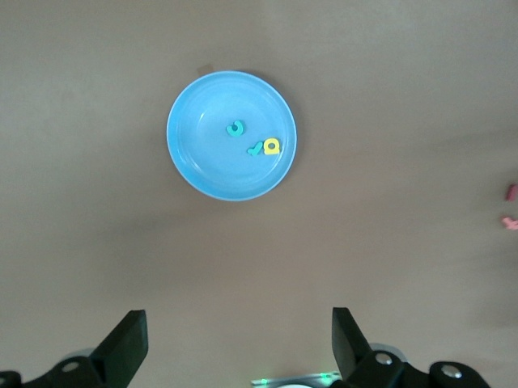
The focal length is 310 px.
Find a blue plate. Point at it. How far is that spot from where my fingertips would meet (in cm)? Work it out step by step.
Where the fingertips would meet: at (241, 315), depth ~ 16.4 cm
Blue plate: at (211, 155), depth ~ 50.7 cm
Ahead = object depth - fingertip depth = 50.7 - 16.4 = 34.3 cm
Right of the fingertips ~ -7.0 cm
Down from the fingertips ~ -13.0 cm
Distance = sqrt(ahead**2 + right**2 + down**2) = sqrt(34.3**2 + (-7.0)**2 + (-13.0)**2) = 37.3 cm
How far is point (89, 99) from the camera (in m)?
0.487
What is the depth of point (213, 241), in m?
0.572
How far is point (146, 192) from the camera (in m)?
0.542
